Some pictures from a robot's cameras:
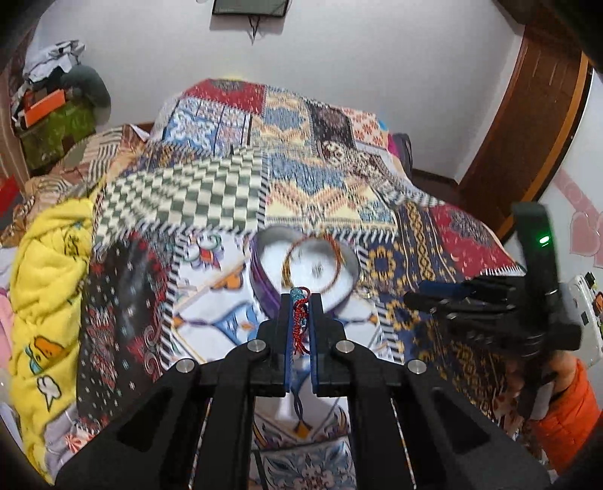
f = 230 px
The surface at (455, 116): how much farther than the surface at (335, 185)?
1.059 m

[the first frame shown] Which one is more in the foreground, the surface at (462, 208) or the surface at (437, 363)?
The surface at (437, 363)

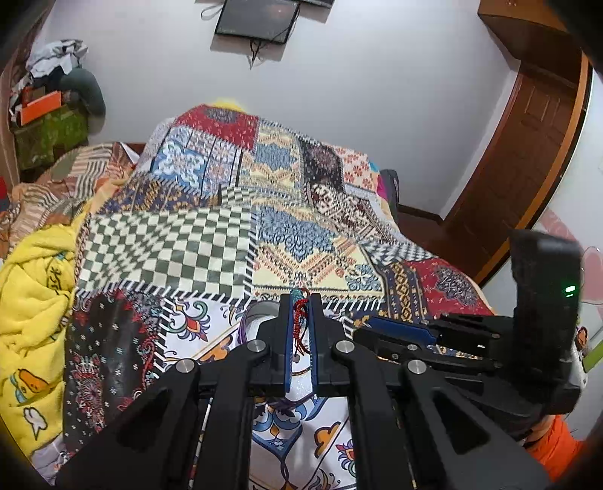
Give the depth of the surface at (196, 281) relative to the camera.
0.224 m

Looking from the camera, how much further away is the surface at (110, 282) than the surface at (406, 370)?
0.116 m

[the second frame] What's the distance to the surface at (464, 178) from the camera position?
1.713 m

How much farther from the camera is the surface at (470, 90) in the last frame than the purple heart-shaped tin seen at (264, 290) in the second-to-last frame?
0.973 m

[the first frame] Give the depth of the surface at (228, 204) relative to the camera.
0.251 m

